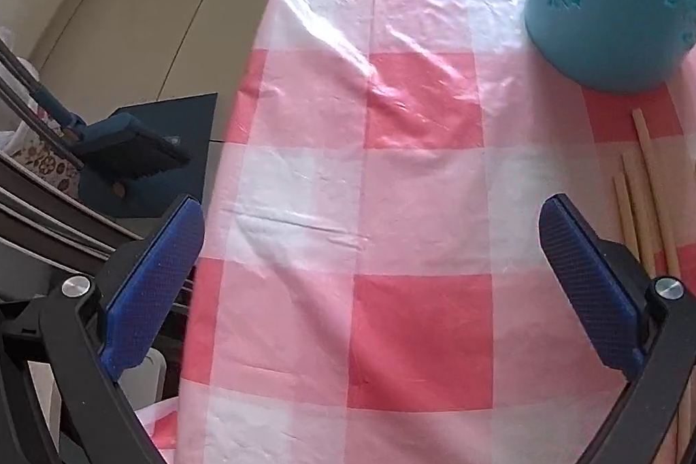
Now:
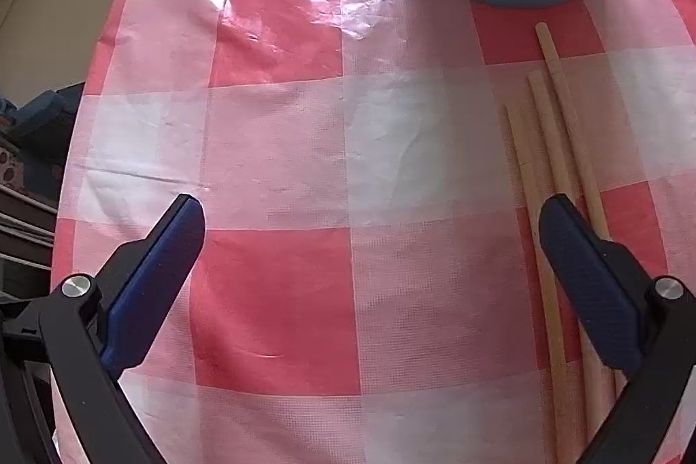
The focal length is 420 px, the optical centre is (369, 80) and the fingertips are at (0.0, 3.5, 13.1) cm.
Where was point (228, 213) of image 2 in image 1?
[386, 261]
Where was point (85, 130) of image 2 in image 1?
[232, 176]
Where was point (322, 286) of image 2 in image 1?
[467, 320]
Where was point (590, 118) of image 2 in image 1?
[670, 189]
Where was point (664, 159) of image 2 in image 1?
out of view
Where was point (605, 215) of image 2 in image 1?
[679, 266]
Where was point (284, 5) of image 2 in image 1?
[426, 78]
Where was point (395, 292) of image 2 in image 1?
[523, 325]
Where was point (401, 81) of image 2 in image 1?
[530, 154]
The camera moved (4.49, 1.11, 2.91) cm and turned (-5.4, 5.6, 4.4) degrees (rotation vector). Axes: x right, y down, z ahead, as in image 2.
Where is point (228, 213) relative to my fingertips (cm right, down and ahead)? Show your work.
Same point in image 1: (386, 261)
Lens distortion: too large to triangulate
Depth ≈ 13.5 cm
Right of the camera ≈ -4.9 cm
Down from the camera ≈ 4.6 cm
Offset = (right, down, depth) − fingertips = (-4.9, 4.6, 13.5) − (0.0, 3.5, 13.1) = (-4.9, 1.1, 0.4) cm
Between the fingers? maybe
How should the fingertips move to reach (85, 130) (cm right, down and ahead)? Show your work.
Same point in image 1: (232, 176)
Lens distortion: too large to triangulate
Depth ≈ 15.2 cm
Right of the camera ≈ -12.4 cm
Down from the camera ≈ 2.2 cm
Offset = (right, down, depth) − fingertips = (-12.4, 2.2, 15.2) − (0.0, 3.5, 13.1) = (-12.4, -1.3, 2.1) cm
Between the fingers? no
